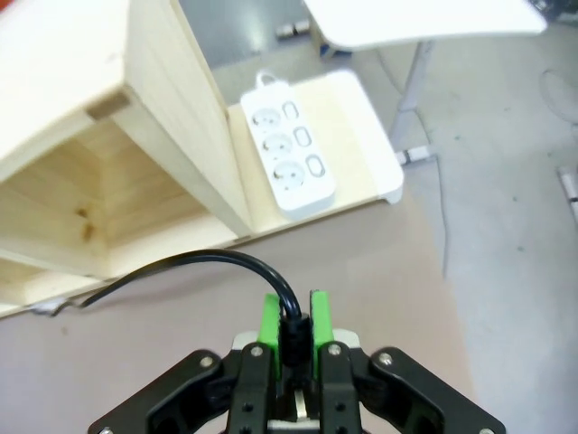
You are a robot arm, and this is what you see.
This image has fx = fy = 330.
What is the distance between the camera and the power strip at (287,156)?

37.9 cm

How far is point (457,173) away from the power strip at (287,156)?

126.1 cm

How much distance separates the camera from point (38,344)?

43.6 cm

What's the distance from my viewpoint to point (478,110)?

143.3 cm

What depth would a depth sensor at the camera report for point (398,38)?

54.3 cm

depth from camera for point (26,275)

39.4 cm

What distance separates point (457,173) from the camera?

136.0 cm

